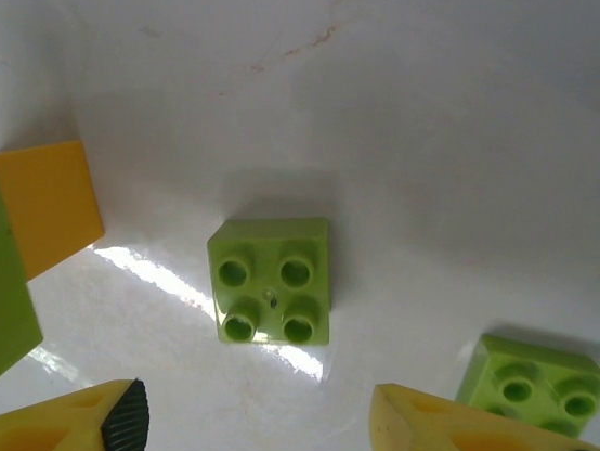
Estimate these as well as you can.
### Should a centred tool travel away from or towards the right side of the frame to grab the carrot?
away from

### If the picture were flipped upside down, would the carrot be below the square green brick seen at (271, 281)?
yes

### If the camera were pointing due north, would the square green brick seen at (271, 281) be east or west of the carrot?
east

